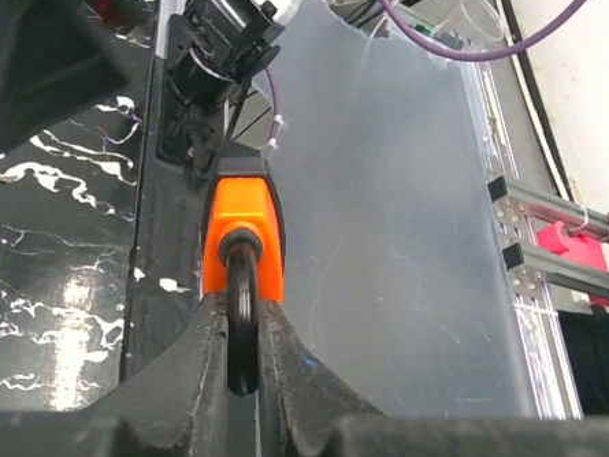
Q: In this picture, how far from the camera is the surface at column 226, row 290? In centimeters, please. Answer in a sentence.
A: Judging by eye, the surface at column 226, row 290 is 13.2 cm from the camera.
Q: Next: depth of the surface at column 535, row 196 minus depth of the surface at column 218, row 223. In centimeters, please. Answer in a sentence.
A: Subtracting the depth of the surface at column 218, row 223 from that of the surface at column 535, row 196 gives 74.7 cm.
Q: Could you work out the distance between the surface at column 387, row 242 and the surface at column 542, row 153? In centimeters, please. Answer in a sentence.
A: The 3D distance between the surface at column 387, row 242 and the surface at column 542, row 153 comes to 218.1 cm.
